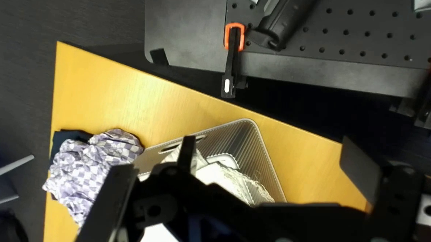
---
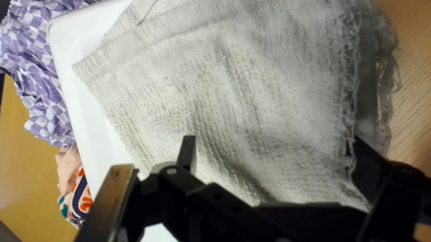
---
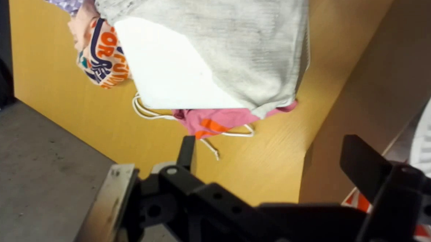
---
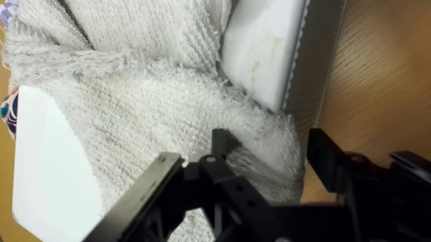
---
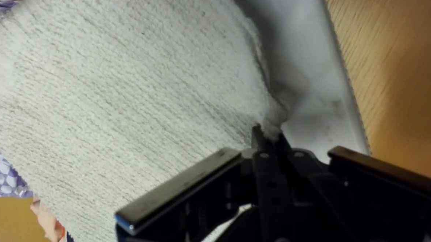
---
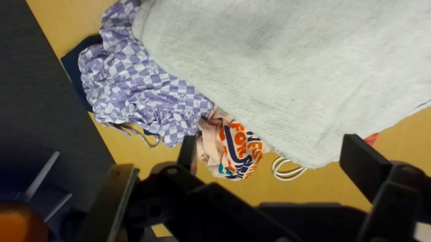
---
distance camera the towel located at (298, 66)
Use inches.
13.8 inches
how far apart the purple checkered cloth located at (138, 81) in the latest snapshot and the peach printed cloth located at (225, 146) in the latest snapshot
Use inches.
8.6 inches
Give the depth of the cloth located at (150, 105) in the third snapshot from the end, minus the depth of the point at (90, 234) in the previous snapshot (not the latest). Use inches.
-2.3 inches
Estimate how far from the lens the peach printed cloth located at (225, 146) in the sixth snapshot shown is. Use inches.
21.7 inches
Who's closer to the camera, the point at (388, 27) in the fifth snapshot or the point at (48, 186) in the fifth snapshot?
The point at (48, 186) in the fifth snapshot
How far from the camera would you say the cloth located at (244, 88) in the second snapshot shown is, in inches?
7.1 inches
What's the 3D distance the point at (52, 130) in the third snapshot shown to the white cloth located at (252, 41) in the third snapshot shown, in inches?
31.6 inches
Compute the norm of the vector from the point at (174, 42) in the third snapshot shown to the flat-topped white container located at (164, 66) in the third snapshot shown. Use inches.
1.7 inches
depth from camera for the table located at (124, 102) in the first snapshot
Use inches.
24.0 inches
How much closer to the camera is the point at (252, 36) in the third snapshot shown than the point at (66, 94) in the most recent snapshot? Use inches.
43.8 inches
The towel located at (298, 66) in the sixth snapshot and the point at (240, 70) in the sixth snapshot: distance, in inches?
3.0 inches
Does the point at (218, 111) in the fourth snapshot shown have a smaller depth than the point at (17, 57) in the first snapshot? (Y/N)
Y
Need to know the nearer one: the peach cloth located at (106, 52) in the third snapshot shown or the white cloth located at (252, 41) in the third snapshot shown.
The white cloth
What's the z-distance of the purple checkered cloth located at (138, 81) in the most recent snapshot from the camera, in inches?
17.5 inches
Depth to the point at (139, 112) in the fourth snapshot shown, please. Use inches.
7.8 inches
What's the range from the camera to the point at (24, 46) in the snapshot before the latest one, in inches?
7.3 inches
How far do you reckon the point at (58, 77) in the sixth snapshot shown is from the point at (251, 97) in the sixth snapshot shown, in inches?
52.1 inches
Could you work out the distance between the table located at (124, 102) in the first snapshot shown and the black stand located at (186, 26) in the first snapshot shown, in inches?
10.5 inches
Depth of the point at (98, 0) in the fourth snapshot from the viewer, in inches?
8.6 inches
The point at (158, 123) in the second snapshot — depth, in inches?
8.5 inches
